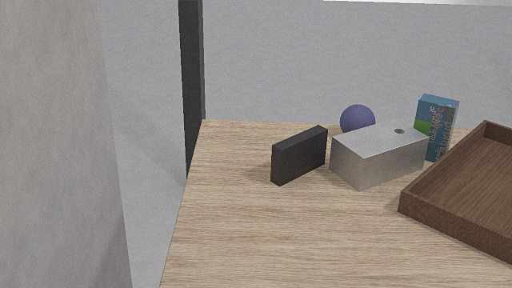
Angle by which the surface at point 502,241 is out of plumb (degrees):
0
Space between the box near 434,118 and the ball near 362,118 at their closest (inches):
2.9
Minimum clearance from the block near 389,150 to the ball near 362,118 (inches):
1.3
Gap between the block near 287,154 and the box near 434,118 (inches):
6.3
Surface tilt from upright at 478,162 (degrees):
90
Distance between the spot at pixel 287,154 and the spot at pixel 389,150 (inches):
6.4
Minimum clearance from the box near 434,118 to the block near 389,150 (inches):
0.4
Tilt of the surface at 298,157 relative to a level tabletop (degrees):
90
